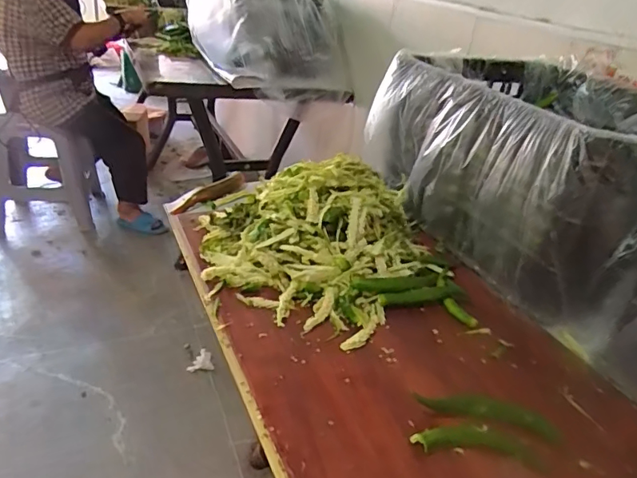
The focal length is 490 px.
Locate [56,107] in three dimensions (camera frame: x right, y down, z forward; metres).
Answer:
(-0.912, -0.458, 1.756)

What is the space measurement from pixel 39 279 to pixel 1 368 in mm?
445

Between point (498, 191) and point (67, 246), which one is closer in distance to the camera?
point (498, 191)

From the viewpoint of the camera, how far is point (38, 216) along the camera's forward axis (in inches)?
83.57

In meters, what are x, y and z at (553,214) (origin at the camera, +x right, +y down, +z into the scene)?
(0.294, -0.030, 0.608)

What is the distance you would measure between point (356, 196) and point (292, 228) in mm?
104

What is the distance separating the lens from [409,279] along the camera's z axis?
26.52 inches

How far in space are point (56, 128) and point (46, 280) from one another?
544mm

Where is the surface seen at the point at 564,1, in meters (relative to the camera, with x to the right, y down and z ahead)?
(0.561, -0.541, 1.105)

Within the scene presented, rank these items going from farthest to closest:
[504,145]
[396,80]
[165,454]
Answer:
[165,454]
[396,80]
[504,145]

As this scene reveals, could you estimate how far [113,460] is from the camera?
3.980ft

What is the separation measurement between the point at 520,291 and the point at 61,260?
172.7 cm

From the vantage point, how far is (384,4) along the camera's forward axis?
1.488 m

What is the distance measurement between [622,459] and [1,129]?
2113 millimetres

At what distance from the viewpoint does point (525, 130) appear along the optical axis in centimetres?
60.9

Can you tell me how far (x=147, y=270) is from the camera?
1.857m

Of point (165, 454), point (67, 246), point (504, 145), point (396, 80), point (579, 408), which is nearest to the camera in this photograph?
point (579, 408)

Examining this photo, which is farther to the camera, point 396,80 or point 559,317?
point 396,80

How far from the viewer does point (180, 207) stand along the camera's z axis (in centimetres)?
86.2

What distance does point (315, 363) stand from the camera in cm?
55.4

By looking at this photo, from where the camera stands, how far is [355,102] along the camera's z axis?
1761 mm

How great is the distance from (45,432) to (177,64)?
1325 millimetres

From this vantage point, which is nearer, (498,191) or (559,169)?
(559,169)
